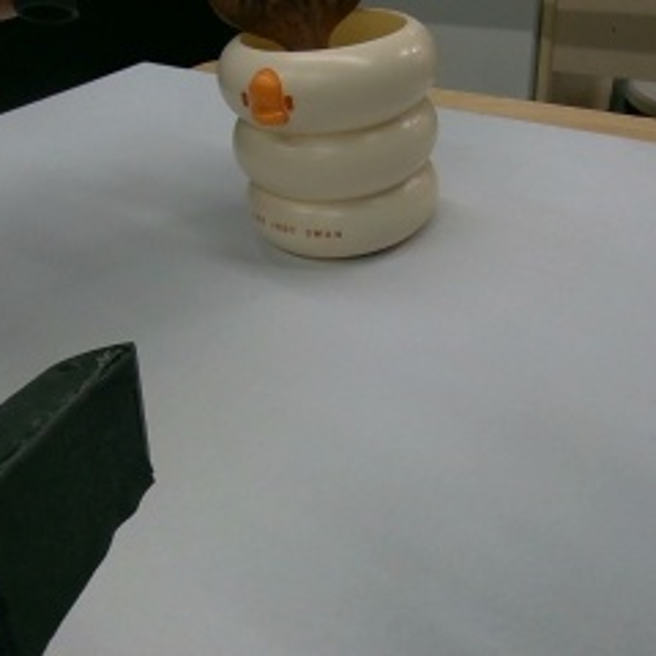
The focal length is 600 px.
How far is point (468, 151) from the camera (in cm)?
39.3
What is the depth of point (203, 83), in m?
0.564
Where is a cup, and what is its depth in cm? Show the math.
Position in the image: (340, 135)
Opposite edges: (323, 51), (369, 253)
Size in pixels = sqrt((369 - 323)**2 + (253 - 51)**2) = 207 px
Physical size ~ 9.3 cm
Distance from the camera = focal length * physical size / size in pixels = 600 * 9.3 / 207 = 27.0 cm
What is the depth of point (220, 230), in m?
0.337
